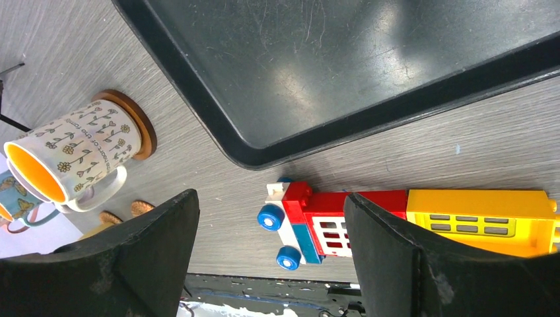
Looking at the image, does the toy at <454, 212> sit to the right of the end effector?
yes

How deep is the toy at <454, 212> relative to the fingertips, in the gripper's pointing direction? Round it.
3 centimetres

